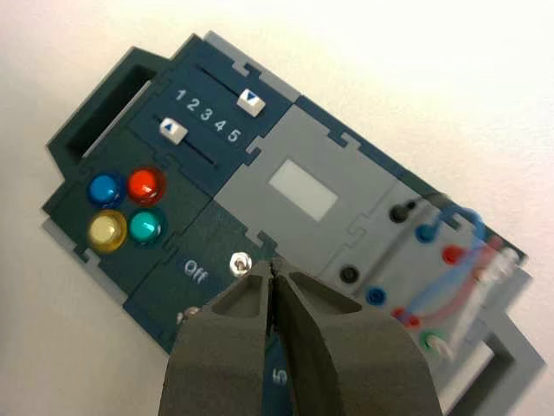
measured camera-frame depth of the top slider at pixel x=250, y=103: 27.9cm
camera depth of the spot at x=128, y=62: 30.8cm
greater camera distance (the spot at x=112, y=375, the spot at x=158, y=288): the spot at x=112, y=375
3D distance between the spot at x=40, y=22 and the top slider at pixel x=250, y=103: 33.8cm
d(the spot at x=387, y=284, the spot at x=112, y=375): 27.3cm
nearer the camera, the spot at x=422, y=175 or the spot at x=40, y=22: the spot at x=422, y=175
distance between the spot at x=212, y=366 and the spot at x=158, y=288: 22.0cm
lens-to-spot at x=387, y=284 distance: 26.4cm
